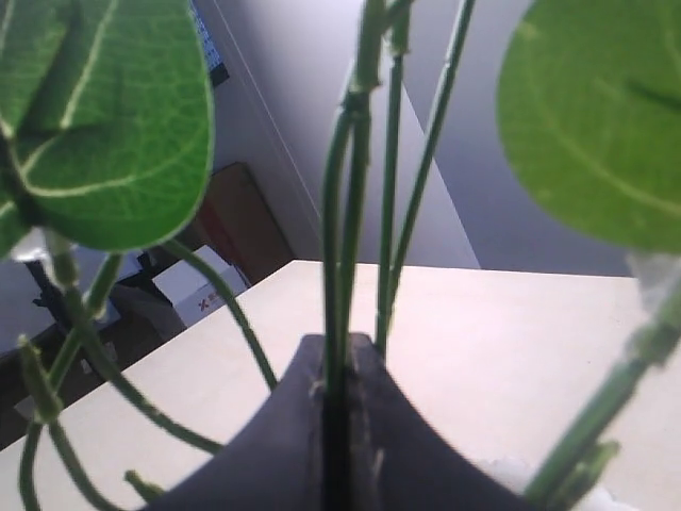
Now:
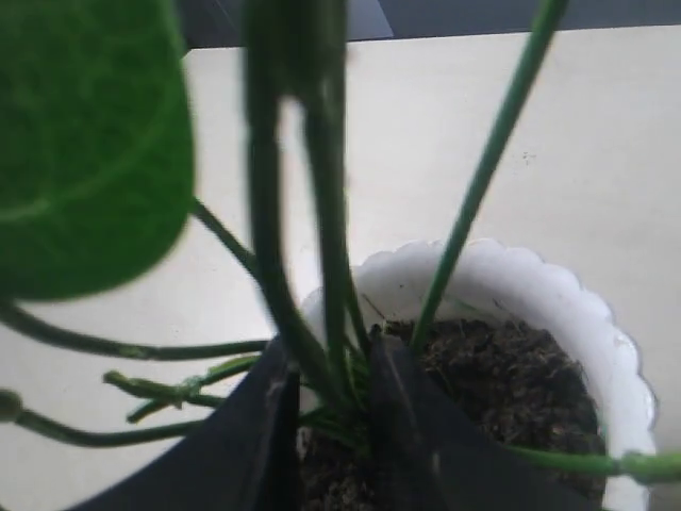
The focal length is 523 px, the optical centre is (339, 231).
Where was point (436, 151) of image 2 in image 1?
[514, 344]
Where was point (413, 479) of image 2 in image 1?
on the gripper
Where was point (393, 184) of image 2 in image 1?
[465, 372]
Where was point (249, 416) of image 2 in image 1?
on the gripper
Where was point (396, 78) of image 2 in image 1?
[478, 273]
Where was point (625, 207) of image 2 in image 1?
out of view
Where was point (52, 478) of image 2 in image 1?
out of view
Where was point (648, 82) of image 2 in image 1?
out of view
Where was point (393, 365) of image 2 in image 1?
on the gripper
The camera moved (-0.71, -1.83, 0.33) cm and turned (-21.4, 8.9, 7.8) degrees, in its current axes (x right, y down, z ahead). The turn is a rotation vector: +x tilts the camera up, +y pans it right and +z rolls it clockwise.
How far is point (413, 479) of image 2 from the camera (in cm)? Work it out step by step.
Match in image 1: it moves with the camera, so can't triangulate
Depth ≈ 7.1 cm
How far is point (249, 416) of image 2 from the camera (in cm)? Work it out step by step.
Match in image 1: it moves with the camera, so can't triangulate
Depth ≈ 8.2 cm
